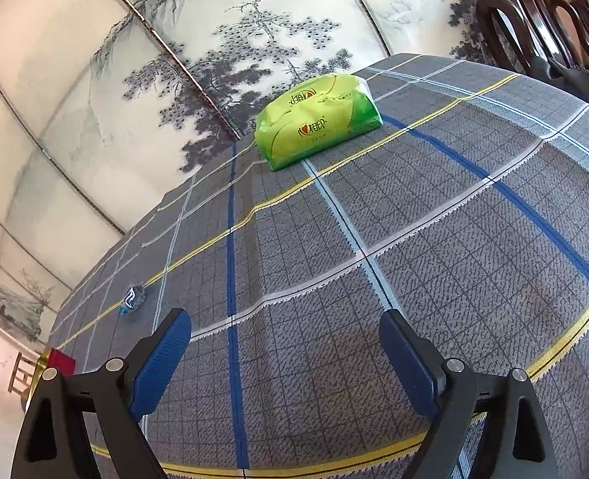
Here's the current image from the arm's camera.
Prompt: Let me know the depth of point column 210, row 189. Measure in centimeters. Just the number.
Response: 38.1

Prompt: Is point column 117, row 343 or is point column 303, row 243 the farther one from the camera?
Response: point column 117, row 343

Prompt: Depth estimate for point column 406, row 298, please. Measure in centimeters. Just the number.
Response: 12.4

